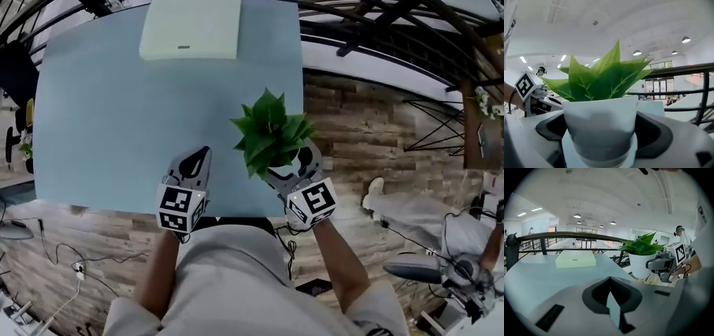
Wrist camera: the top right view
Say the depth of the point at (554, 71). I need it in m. 5.229 meters.
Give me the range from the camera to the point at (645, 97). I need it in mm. 6839 millimeters.
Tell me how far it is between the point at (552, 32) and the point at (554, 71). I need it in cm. 561.5 centimeters.
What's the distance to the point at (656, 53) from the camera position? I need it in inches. 182.7 inches.
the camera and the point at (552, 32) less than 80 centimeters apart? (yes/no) No.
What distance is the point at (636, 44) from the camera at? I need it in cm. 447.5 centimeters.
